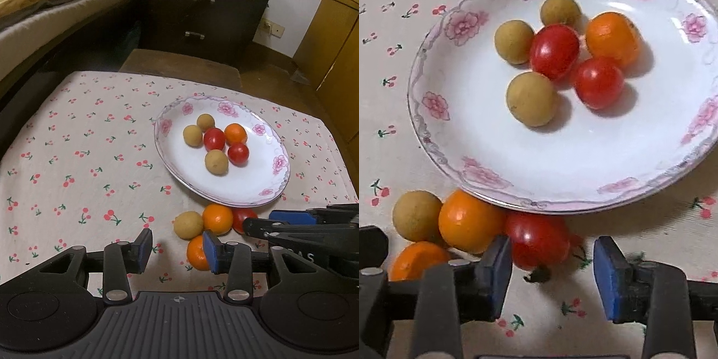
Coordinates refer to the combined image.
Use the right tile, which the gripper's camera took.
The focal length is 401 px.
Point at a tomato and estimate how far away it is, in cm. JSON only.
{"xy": [537, 235], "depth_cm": 17.9}
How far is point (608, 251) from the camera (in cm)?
12.4
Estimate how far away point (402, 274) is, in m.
0.181
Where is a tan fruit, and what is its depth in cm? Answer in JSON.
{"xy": [416, 214], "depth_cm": 19.6}
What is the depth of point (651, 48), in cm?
24.4
